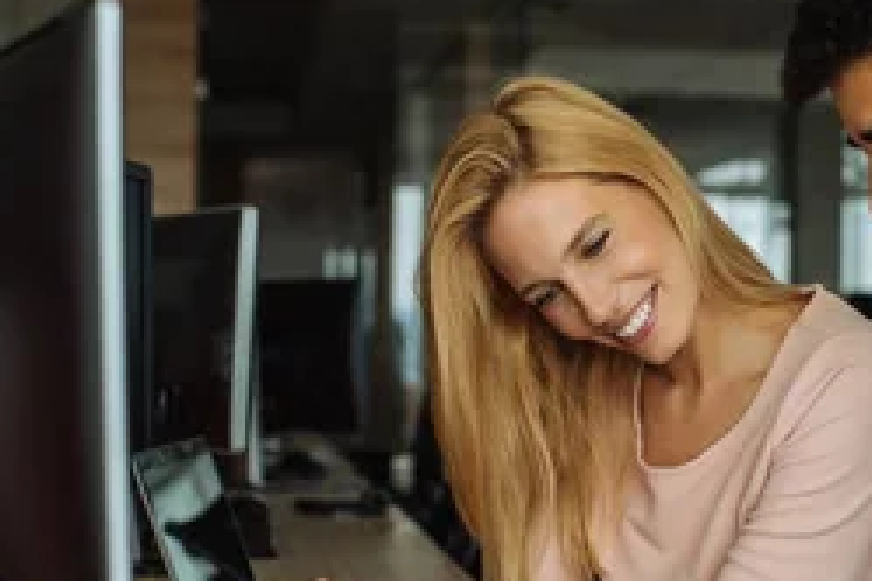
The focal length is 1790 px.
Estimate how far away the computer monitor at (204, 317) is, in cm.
288.5
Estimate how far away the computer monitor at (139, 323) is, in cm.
209.8
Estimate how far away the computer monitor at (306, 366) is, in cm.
448.8
